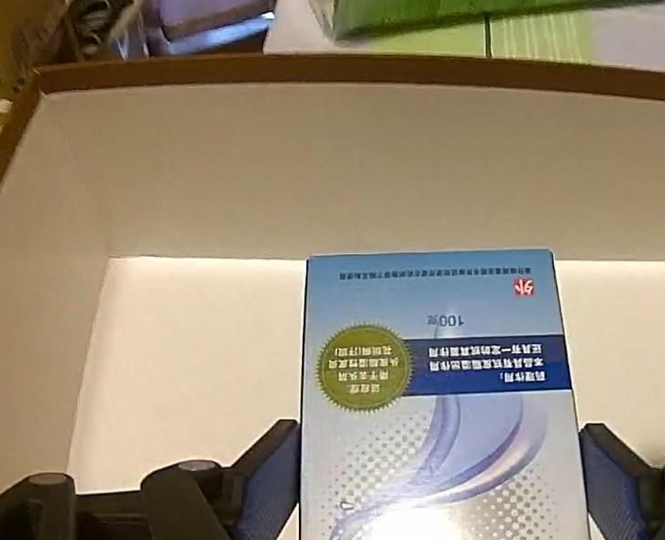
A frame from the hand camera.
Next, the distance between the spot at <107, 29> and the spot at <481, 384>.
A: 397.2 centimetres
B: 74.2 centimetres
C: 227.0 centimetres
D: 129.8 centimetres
D
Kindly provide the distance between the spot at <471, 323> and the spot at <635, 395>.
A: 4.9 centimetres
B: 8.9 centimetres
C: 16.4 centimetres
C
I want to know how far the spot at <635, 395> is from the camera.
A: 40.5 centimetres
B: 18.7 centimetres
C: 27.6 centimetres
C
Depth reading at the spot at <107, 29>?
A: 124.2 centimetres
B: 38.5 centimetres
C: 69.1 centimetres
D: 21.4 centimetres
A
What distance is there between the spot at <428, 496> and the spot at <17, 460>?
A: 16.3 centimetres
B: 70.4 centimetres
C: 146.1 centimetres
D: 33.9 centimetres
A
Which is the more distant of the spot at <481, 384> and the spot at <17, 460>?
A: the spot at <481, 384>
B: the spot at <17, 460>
B
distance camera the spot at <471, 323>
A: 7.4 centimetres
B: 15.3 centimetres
B
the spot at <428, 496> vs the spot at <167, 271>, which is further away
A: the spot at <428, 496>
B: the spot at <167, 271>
B
